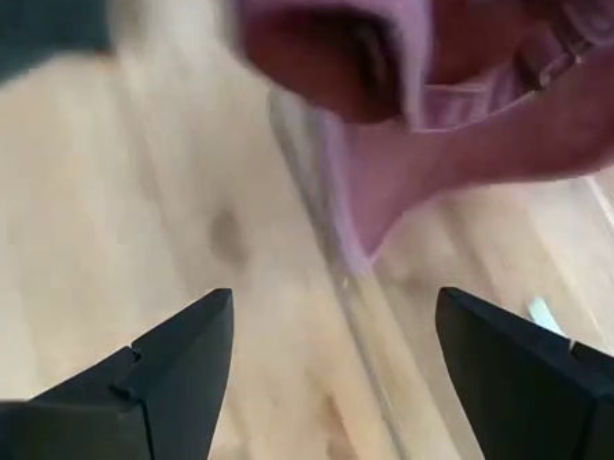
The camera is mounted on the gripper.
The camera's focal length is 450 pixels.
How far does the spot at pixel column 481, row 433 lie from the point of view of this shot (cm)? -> It's roughly 9 centimeters from the lens.
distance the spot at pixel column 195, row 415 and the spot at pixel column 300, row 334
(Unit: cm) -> Approximately 16 centimeters.
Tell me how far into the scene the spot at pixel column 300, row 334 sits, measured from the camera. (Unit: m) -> Close to 0.23 meters.
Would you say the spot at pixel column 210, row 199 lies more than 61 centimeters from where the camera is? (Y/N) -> N
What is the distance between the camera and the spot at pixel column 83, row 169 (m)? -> 0.27 meters or so.
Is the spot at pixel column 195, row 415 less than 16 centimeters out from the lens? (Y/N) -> Y
